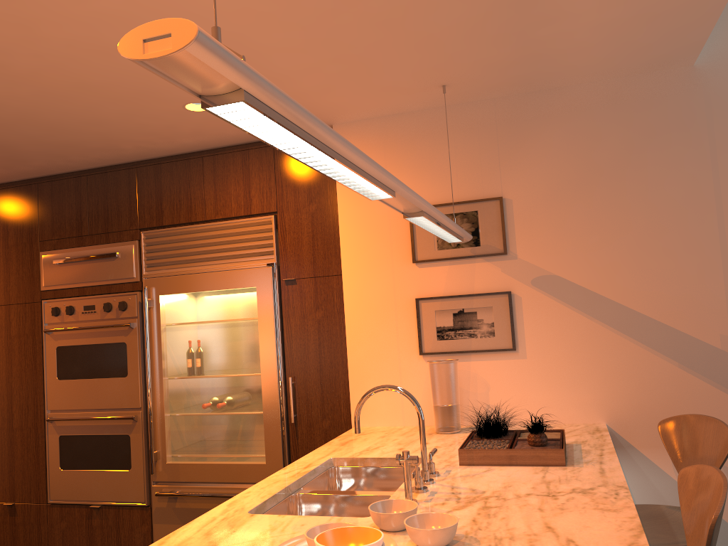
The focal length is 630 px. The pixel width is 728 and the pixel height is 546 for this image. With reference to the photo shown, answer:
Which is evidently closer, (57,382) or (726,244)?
(726,244)

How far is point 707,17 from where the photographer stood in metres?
2.50

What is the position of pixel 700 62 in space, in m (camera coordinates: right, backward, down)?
(1.60, -2.99, -1.00)

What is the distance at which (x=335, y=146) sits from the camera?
1285 mm

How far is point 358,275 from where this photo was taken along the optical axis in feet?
11.3

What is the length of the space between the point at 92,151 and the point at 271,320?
1477 millimetres

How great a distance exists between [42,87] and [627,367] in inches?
117

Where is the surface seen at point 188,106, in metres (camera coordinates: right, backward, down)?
(-0.87, -3.14, -0.83)

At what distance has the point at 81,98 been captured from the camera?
9.53 feet

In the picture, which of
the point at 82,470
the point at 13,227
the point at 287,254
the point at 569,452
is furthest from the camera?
the point at 13,227

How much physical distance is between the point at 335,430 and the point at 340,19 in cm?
215

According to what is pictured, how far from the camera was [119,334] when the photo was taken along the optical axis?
3938 mm

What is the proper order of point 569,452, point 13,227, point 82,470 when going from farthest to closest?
point 13,227 > point 82,470 > point 569,452

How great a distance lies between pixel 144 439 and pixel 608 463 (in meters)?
2.74

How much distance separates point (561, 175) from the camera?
316 cm

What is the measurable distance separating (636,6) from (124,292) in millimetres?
3210

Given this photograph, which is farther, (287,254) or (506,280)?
(287,254)

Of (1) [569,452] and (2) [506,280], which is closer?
(1) [569,452]

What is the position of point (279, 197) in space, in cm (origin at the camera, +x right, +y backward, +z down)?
(-49, -366, -44)

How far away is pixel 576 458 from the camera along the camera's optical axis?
94.0 inches

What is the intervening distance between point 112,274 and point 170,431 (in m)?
1.05

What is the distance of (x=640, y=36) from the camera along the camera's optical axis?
2.64 meters

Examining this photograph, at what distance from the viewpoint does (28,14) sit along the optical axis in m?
2.13
